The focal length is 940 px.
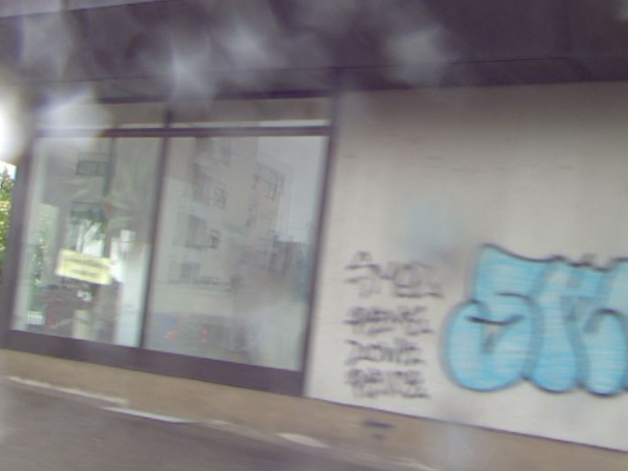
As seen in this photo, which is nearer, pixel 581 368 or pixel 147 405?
pixel 581 368

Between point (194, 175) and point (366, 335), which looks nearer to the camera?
point (366, 335)

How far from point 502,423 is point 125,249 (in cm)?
510

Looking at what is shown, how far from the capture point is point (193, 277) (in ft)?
35.7

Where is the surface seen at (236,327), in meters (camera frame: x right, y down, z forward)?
(-0.95, 1.10, 11.63)

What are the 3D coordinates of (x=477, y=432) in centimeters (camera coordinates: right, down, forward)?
(145, 168, 817)

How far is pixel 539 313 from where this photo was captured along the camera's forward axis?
26.5ft

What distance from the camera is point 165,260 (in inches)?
414

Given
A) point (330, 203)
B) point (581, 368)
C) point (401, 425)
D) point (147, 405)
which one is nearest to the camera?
point (581, 368)

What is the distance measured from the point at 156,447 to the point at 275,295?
3.66 m

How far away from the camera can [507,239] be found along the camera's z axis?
327 inches

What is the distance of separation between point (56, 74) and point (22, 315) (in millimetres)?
3042

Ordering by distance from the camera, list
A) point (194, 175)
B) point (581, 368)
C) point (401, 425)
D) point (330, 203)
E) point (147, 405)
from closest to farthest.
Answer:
point (581, 368) → point (401, 425) → point (330, 203) → point (147, 405) → point (194, 175)

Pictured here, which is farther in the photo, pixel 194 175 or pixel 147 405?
pixel 194 175

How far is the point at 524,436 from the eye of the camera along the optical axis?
7937 mm

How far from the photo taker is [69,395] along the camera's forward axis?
10785 mm

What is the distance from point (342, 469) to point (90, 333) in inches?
187

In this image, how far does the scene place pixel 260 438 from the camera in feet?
30.1

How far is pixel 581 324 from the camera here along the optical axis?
308 inches

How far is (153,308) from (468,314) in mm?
3743

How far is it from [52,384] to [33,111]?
3.21 metres

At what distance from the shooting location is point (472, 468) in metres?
8.13

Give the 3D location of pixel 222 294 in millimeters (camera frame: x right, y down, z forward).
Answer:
(-1091, 694, 11372)
